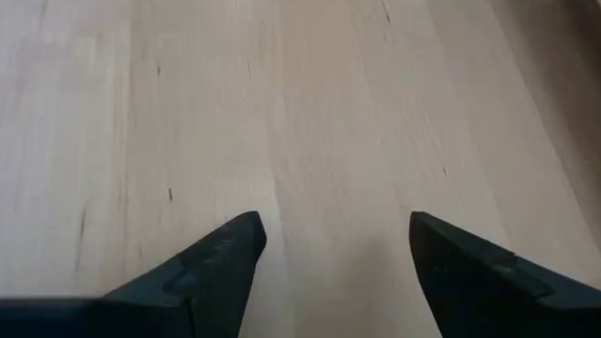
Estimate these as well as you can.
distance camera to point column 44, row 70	11.3 cm
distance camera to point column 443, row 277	8.5 cm
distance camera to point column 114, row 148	11.1 cm
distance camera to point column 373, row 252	12.0 cm
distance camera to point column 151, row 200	10.9 cm
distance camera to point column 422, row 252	9.7 cm
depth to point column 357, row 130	13.7 cm
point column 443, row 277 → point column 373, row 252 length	3.6 cm
